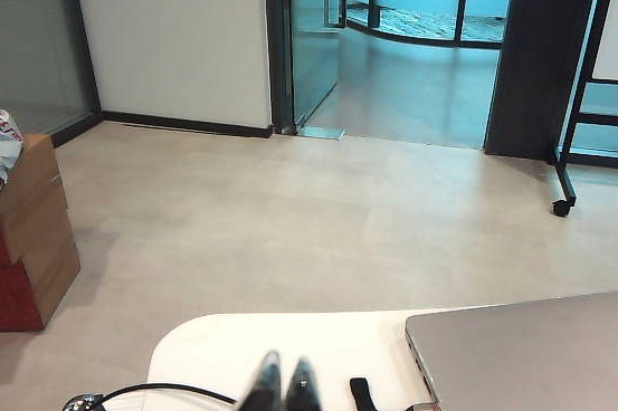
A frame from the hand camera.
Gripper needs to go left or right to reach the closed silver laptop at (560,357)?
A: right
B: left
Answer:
A
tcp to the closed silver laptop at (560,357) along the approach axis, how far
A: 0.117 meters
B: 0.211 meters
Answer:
B
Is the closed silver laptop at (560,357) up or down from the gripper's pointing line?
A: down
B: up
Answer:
A
